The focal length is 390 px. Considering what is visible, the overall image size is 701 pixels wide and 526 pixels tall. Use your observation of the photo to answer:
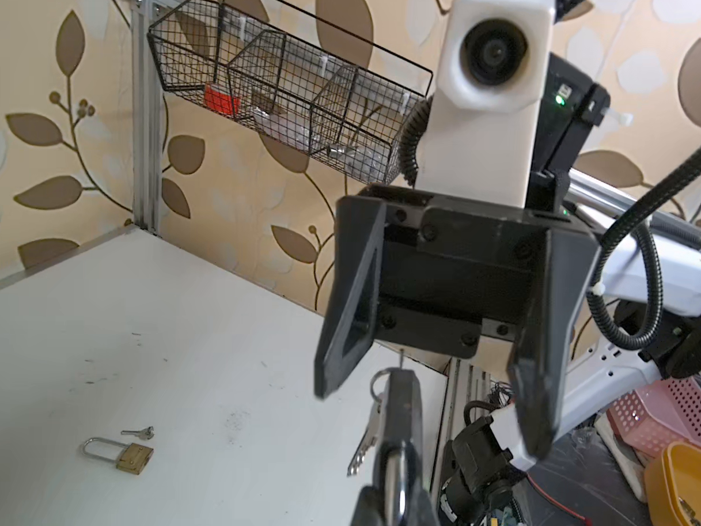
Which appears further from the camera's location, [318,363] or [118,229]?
[118,229]

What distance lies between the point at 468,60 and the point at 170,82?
603 millimetres

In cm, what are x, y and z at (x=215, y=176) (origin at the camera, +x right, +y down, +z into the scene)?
(-27.0, -16.2, 84.4)

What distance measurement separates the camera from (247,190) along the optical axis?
0.83 m

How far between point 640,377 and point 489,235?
36.2 cm

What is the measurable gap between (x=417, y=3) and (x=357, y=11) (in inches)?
3.73

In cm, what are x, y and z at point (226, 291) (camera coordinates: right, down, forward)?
(-23.5, 5.6, 77.8)

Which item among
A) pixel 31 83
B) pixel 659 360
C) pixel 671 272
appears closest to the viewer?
pixel 671 272

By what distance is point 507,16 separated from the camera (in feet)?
0.41

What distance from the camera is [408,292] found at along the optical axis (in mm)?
186

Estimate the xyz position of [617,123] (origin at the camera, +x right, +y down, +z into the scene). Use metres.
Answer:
(0.408, -0.198, 0.556)

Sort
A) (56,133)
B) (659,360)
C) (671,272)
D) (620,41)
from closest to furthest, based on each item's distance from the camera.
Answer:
1. (671,272)
2. (659,360)
3. (620,41)
4. (56,133)

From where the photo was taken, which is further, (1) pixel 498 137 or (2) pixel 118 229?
(2) pixel 118 229

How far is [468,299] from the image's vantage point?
0.18 metres

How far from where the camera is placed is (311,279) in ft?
2.83

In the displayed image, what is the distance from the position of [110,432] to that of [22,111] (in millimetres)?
450

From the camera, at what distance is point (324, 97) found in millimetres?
670

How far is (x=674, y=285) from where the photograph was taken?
322mm

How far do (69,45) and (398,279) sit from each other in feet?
2.32

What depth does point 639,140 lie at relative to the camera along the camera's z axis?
21.80 inches

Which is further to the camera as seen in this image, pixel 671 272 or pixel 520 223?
pixel 671 272

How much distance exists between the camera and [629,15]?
51.0 centimetres

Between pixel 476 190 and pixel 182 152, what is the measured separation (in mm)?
803
